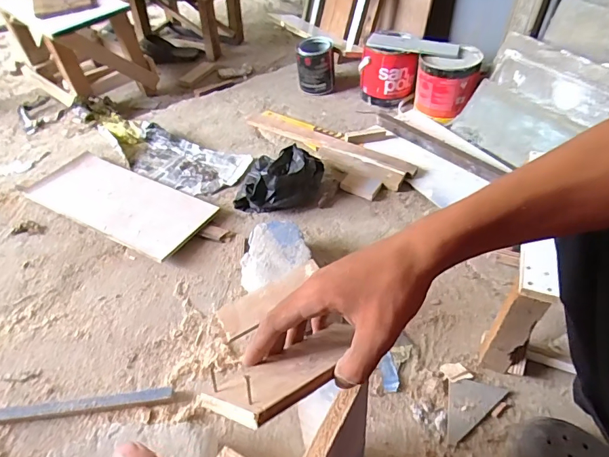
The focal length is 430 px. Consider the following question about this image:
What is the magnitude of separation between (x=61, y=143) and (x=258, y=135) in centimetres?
51.2

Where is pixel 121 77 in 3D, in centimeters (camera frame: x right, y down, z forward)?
(-51.0, -42.0, 120.1)

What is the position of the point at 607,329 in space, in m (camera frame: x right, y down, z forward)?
(0.250, 0.083, 0.356)

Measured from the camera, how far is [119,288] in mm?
776

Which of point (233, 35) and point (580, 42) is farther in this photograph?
point (233, 35)

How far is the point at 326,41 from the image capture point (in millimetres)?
1210

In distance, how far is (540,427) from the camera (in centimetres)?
55.2

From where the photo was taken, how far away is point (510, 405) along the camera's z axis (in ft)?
2.066

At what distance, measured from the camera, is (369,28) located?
1245mm

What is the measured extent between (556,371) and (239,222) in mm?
615

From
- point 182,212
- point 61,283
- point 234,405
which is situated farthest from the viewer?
point 182,212

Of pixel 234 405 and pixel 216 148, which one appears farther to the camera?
pixel 216 148

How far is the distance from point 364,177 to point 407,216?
0.450 ft

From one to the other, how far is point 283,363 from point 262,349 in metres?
0.019

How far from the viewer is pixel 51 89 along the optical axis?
4.118 feet

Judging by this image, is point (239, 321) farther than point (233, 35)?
No

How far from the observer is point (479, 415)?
0.616 metres

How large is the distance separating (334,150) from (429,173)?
0.739 ft

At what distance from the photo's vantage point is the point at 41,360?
0.680 m

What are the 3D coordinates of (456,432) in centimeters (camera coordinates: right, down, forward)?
(21.2, 28.4, 60.1)

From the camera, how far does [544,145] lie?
0.989 metres

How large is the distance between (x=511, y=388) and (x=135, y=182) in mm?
810

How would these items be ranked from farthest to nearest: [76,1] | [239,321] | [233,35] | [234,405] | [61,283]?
1. [233,35]
2. [76,1]
3. [61,283]
4. [239,321]
5. [234,405]
